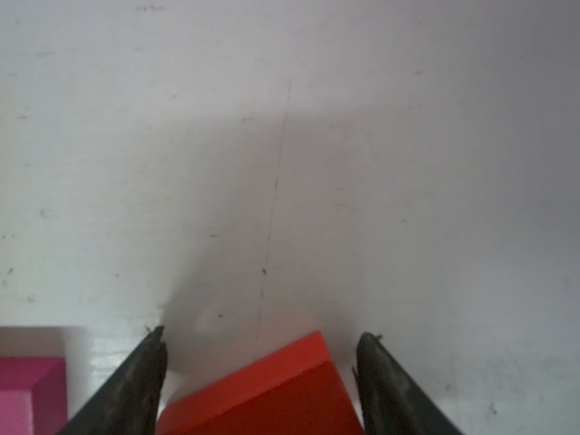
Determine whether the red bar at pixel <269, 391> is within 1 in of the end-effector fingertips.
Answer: yes
